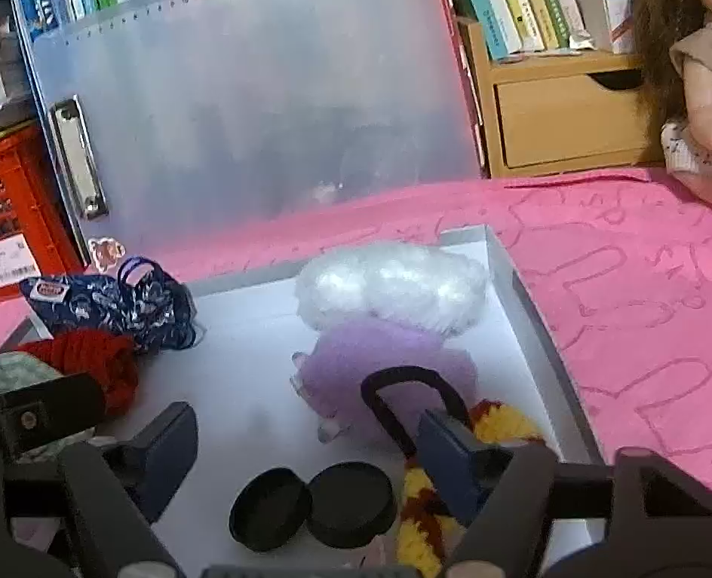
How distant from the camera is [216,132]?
0.414 metres

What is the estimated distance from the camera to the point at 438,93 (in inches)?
15.84

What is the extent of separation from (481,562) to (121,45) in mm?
436

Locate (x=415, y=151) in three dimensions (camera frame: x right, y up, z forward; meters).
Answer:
(0.047, 0.106, 0.422)

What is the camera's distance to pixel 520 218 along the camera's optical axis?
37.4cm

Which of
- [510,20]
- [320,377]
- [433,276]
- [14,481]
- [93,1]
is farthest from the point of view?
[510,20]

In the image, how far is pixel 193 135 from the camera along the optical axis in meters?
0.413

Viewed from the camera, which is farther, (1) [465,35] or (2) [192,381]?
(1) [465,35]

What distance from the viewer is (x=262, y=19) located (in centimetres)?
38.4

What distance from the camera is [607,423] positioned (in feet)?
0.695

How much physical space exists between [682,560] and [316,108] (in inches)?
15.83

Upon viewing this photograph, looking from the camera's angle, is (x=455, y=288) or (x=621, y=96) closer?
(x=455, y=288)

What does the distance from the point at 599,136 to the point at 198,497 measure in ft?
1.294

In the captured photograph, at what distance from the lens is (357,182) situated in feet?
1.418

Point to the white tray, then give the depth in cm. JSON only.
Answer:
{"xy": [244, 378], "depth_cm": 28.1}

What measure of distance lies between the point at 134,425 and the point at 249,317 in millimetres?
94

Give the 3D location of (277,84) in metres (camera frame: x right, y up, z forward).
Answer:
(-0.058, 0.156, 0.404)

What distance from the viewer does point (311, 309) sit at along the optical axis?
266 mm
